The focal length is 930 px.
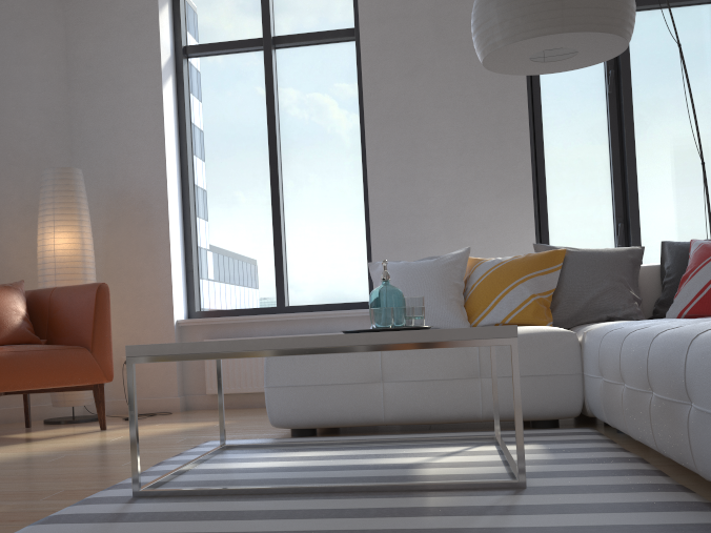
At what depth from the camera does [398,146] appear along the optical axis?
5.92 metres

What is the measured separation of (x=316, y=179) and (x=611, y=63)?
6.72 feet

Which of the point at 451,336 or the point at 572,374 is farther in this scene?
the point at 572,374

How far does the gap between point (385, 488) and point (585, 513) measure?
0.59 metres

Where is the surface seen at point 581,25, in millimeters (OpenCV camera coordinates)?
(785, -840, 3393)

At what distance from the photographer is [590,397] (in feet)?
12.3

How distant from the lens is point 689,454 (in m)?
2.30

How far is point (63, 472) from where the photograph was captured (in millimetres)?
3258

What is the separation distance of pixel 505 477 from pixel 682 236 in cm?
397

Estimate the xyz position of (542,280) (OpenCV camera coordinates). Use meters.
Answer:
(0.90, 0.07, 4.61)

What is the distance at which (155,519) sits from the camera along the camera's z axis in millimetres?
2229

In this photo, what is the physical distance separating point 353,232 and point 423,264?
1.66 meters

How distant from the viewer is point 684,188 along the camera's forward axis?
6202mm

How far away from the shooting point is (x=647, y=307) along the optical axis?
15.6ft

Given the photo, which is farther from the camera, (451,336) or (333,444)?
(333,444)

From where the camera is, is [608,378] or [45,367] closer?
[608,378]

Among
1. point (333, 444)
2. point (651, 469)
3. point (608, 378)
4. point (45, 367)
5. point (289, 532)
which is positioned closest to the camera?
point (289, 532)

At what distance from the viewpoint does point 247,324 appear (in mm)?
6080

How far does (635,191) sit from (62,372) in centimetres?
371

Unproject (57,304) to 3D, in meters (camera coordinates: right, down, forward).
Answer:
(-1.64, 0.21, 5.02)

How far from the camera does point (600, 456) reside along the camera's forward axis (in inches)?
119

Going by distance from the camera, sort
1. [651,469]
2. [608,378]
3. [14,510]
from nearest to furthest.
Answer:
[14,510] → [651,469] → [608,378]

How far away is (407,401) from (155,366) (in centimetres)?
250
